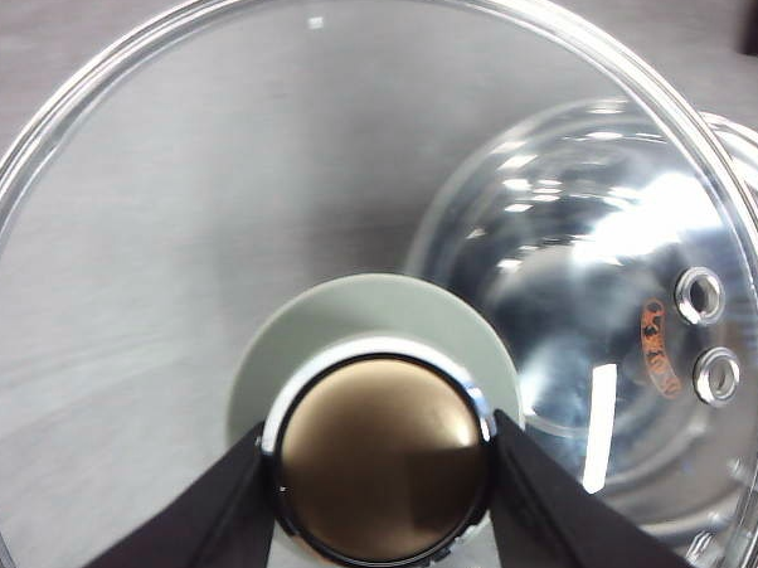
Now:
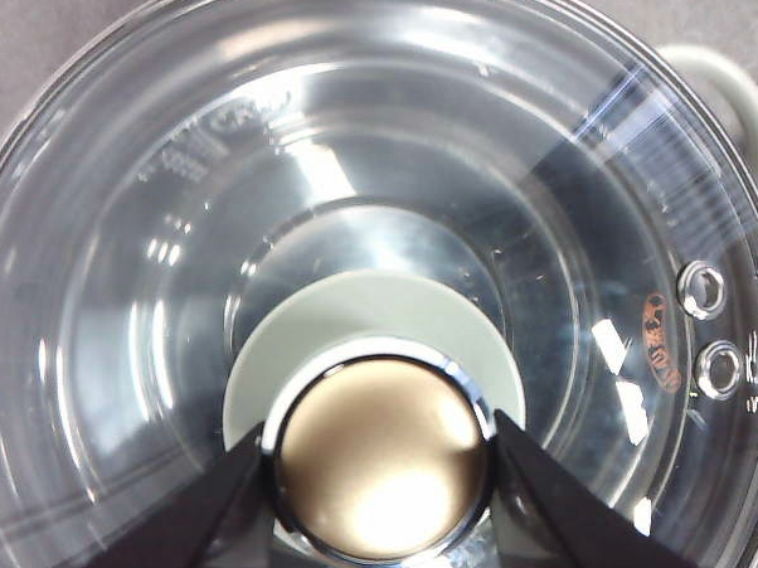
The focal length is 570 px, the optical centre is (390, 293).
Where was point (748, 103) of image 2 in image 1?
out of view
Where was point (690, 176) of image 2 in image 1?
out of view
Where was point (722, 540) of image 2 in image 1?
out of view
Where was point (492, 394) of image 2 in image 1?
moved
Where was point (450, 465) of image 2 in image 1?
moved
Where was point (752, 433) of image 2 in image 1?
out of view
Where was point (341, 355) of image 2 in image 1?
moved
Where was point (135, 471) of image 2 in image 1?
hidden
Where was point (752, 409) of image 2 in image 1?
out of view
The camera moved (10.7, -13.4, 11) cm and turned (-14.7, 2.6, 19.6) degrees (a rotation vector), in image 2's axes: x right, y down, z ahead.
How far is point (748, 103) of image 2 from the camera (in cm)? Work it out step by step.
Match in image 1: out of view, so can't triangulate
Depth by eye ≈ 19.1 cm
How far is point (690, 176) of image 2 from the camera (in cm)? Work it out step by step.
Match in image 1: out of view, so can't triangulate
Depth by eye ≈ 17.6 cm
